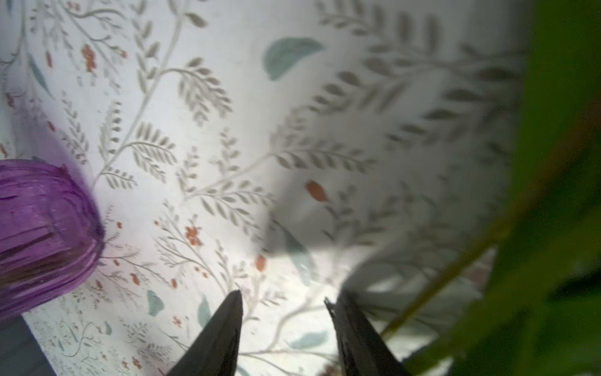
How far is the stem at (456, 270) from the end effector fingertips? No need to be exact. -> About 7 cm.
